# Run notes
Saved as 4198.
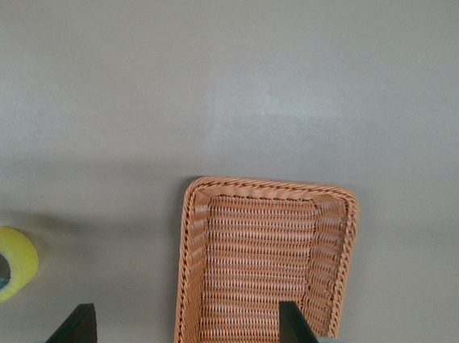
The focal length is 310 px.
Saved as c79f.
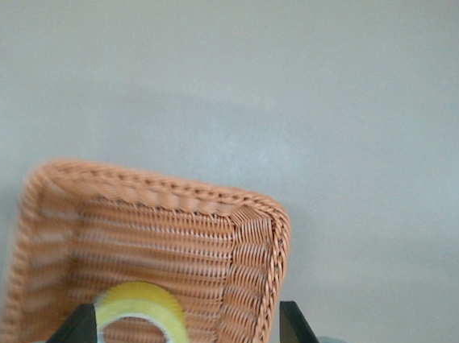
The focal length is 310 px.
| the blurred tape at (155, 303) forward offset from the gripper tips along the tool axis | 13.7 cm |
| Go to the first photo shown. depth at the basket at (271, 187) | 42.5 cm |
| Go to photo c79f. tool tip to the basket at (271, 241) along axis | 13.7 cm |
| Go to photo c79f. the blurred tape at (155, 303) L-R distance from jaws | 4.0 cm left |
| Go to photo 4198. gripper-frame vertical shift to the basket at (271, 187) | 3.9 cm up |
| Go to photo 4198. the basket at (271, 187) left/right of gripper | right |
